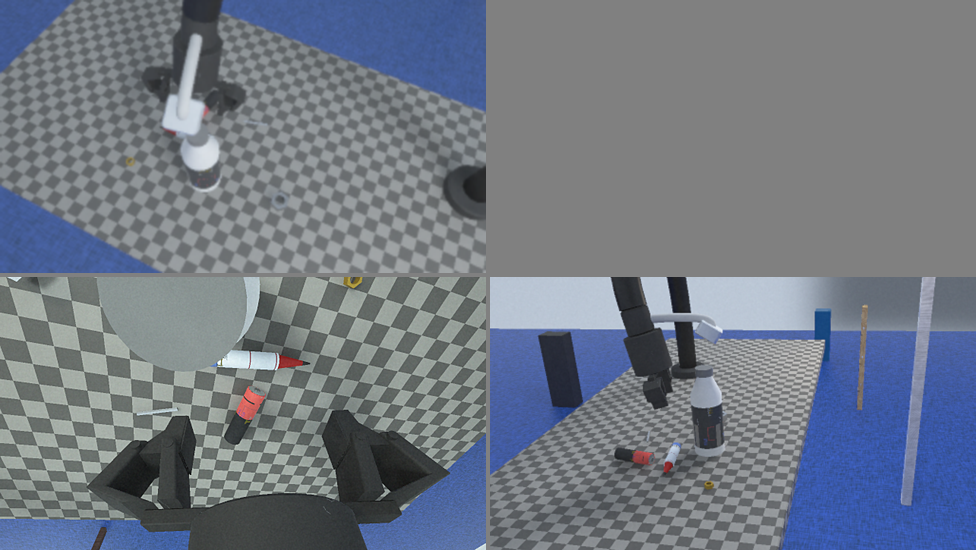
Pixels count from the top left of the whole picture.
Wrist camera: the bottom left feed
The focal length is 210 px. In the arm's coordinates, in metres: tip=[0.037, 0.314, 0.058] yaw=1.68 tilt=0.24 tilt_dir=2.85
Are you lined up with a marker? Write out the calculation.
Marker: pixel (257, 360)
Spot straight below the gripper: (241, 366)
Offset right in the picture ≈ 0.017 m
Offset up in the picture ≈ 0.004 m
Picture right, in the arm's axes = (cos(yaw), sin(yaw)) = (cos(1.68), sin(1.68)) = (-0.109, 0.994)
Picture up, in the arm's axes = (-sin(yaw), cos(yaw)) = (-0.994, -0.109)
Move = offset right * picture right + offset up * picture up = 0.017 * (-0.109, 0.994) + 0.004 * (-0.994, -0.109) = (-0.006, 0.016) m
Target = tip + move = (0.037, 0.314) + (-0.006, 0.016) = (0.031, 0.330) m
Distance to move = sqrt((-0.006)^2 + 0.016^2) = 0.017 m
Lined up (within 0.02 m)? 0.017 < 0.02, so yes
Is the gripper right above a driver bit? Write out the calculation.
Driver bit: pixel (157, 411)
Spot straight below the gripper: (241, 366)
Offset right in the picture ≈ -0.092 m
Offset up in the picture ≈ -0.049 m
Picture right, in the arm's axes = (cos(yaw), sin(yaw)) = (cos(1.68), sin(1.68)) = (-0.109, 0.994)
Picture up, in the arm's axes = (-sin(yaw), cos(yaw)) = (-0.994, -0.109)
Move = offset right * picture right + offset up * picture up = -0.092 * (-0.109, 0.994) + (-0.049) * (-0.994, -0.109) = (0.059, -0.086) m
Target = tip + move = (0.037, 0.314) + (0.059, -0.086) = (0.096, 0.228) m
Distance to move = sqrt(0.059^2 + (-0.086)^2) = 0.104 m
Lined up (within 0.02 m)? 0.104 >= 0.02, so no
